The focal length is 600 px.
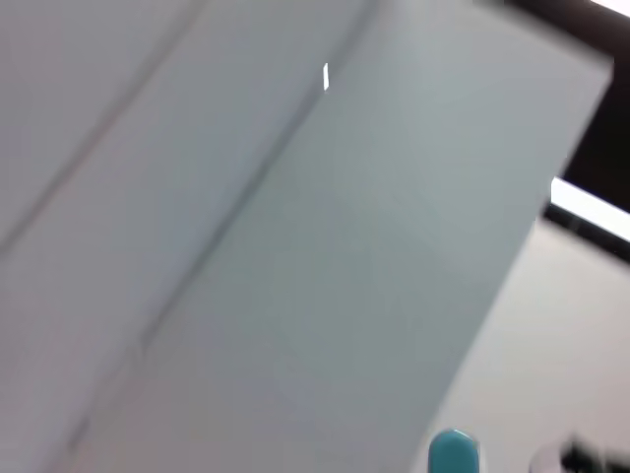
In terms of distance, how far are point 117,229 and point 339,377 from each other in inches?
15.32

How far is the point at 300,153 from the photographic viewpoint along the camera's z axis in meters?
0.977

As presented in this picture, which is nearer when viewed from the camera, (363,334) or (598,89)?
(363,334)

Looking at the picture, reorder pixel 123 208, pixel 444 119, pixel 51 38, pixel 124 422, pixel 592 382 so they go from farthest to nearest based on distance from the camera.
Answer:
pixel 592 382 → pixel 444 119 → pixel 124 422 → pixel 123 208 → pixel 51 38

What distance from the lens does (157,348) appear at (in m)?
0.872

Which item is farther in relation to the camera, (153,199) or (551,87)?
(551,87)

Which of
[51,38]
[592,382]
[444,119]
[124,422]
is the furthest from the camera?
[592,382]

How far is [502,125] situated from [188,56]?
2.012 ft

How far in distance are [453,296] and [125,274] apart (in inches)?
18.64

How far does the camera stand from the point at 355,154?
974 millimetres

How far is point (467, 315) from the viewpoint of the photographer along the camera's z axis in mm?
888

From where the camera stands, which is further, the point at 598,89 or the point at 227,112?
the point at 598,89

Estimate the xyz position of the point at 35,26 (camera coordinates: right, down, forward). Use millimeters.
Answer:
(-178, -139, 395)

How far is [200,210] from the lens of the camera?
2.586 feet

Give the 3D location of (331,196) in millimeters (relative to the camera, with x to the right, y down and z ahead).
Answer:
(36, -67, 952)

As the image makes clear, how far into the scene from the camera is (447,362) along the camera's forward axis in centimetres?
86.2

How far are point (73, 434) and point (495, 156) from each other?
0.750 m

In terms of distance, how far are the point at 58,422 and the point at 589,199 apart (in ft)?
12.487

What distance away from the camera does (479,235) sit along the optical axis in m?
0.932

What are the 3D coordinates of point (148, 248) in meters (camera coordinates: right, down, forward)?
(-0.192, 0.012, 0.719)

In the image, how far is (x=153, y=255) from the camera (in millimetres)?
741

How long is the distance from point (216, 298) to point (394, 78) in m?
0.476

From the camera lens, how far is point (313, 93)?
0.934 meters
